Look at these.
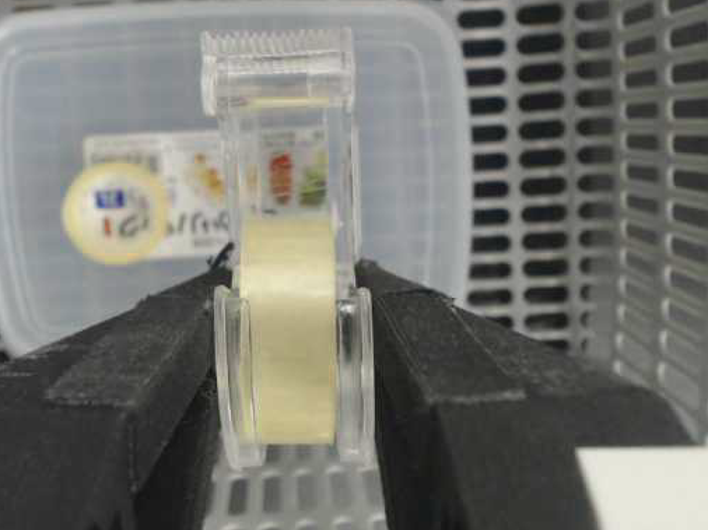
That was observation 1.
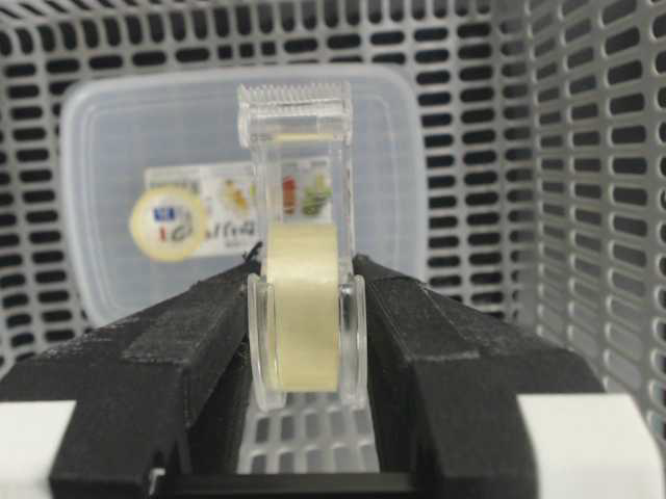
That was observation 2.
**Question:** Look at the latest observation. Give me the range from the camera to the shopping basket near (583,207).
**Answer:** 39.6 centimetres, roughly.

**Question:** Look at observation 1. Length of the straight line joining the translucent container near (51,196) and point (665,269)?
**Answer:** Just about 27.5 centimetres.

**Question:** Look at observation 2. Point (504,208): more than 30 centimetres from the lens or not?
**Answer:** Yes

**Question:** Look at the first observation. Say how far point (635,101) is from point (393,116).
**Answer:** My estimate is 12.7 centimetres.

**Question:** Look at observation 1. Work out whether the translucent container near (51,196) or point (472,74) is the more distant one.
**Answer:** Point (472,74) is further.

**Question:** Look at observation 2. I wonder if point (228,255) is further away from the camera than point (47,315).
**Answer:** No

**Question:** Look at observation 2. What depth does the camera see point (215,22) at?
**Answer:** That's 44.8 centimetres.

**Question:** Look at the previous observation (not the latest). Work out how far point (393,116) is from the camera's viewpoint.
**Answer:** Looks like 37.9 centimetres.

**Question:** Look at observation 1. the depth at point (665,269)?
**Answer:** Roughly 41.3 centimetres.

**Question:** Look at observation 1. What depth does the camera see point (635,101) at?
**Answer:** Approximately 42.6 centimetres.

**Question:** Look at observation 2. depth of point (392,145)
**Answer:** Around 38.5 centimetres.

